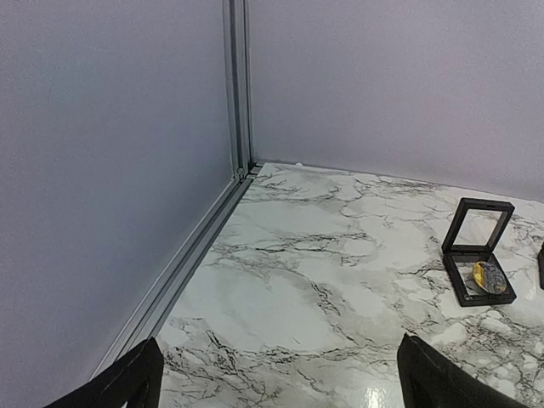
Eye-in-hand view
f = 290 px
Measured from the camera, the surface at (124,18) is 8 inches away.
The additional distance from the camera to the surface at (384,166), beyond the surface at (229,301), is 9 inches.
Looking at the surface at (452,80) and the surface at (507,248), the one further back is the surface at (452,80).
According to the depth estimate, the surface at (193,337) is 8 inches from the camera.
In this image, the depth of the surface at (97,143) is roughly 8 inches.
